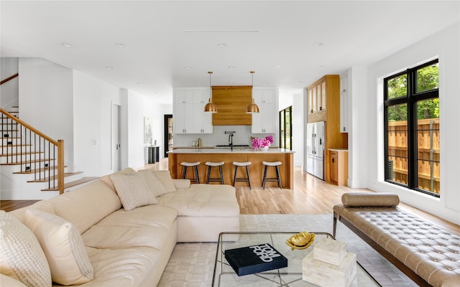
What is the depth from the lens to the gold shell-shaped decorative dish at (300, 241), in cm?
192.5
